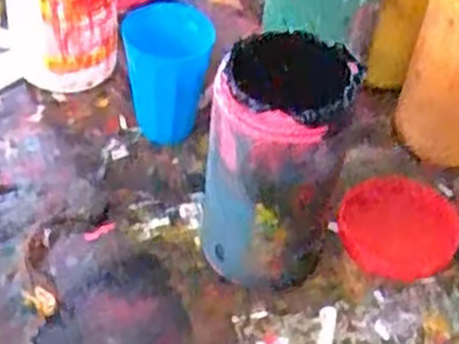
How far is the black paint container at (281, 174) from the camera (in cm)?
56.9
